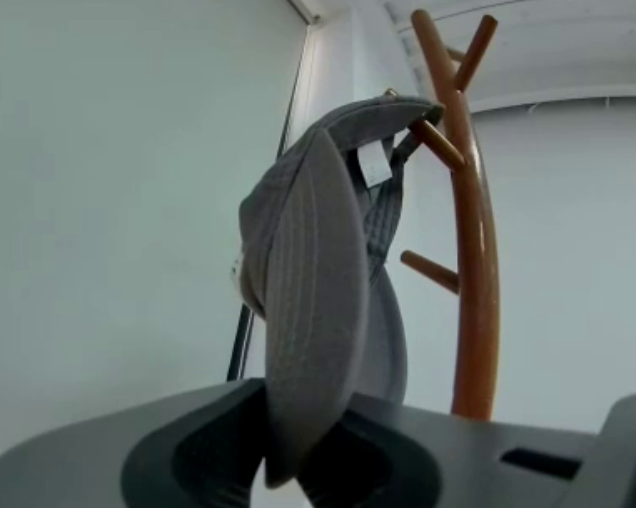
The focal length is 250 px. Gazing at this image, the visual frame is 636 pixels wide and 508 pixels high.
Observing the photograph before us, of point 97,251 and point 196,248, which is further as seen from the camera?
point 196,248

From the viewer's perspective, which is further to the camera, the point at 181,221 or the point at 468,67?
the point at 181,221

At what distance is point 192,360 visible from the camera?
47.3 centimetres

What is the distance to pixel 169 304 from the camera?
1.436 feet

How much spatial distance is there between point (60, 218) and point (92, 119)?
0.191 m

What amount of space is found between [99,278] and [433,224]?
1560 mm

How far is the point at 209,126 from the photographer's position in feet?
1.741

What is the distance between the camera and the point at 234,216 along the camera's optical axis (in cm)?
59.1

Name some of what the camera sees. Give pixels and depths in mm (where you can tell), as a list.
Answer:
- coat stand (474, 268): 189 mm
- grey cap (319, 284)
- peg (436, 141)

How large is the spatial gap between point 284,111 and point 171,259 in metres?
0.623

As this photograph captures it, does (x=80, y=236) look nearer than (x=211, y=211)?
Yes

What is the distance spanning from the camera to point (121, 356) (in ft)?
1.131

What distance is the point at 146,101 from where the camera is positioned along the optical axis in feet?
1.291

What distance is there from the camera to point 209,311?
1.704ft

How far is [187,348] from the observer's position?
0.465 m

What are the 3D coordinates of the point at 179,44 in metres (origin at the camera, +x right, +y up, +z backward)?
(-0.309, 0.517, -0.445)

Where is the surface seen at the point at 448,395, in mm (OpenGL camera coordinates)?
(687, -704, -1146)

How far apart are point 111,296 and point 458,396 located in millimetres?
496
